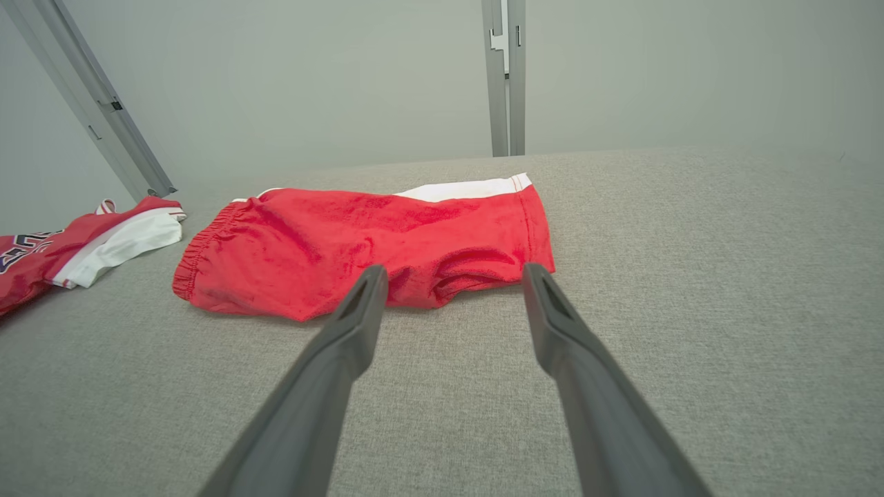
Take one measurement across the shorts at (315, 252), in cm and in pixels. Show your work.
Actual size ≈ 31.1 cm
Edges: (180, 261), (550, 238)
Size in pixels = √((550 − 180)² + (261 − 238)²) = 371 px
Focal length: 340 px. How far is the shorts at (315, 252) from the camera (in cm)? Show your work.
Distance = focal length × actual size / size in pixels = 340 × 31.1 / 371 = 28.5 cm
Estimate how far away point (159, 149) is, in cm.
95.5
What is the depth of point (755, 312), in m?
0.215
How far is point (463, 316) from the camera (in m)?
0.247
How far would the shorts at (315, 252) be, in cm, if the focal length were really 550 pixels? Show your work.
Distance = focal length × actual size / size in pixels = 550 × 31.1 / 371 = 46.1 cm
